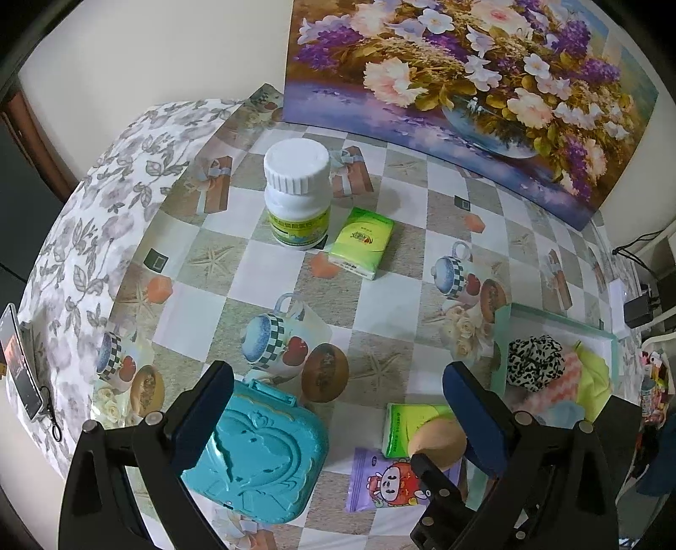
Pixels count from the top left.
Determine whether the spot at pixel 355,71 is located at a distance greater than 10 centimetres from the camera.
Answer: yes
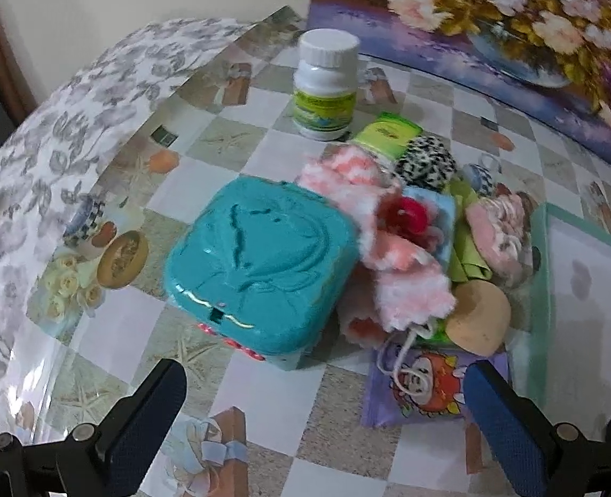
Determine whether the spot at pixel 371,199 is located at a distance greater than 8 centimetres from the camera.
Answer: yes
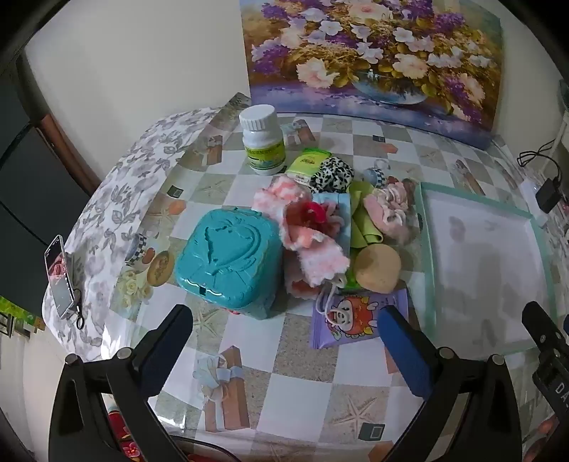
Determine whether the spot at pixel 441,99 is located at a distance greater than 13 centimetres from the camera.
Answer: yes
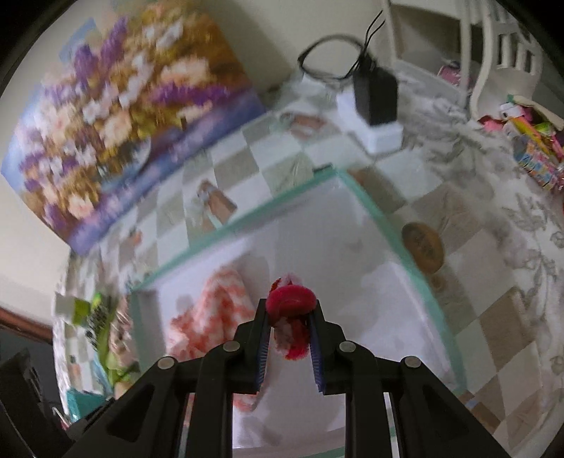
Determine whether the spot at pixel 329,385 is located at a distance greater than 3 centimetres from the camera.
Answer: yes
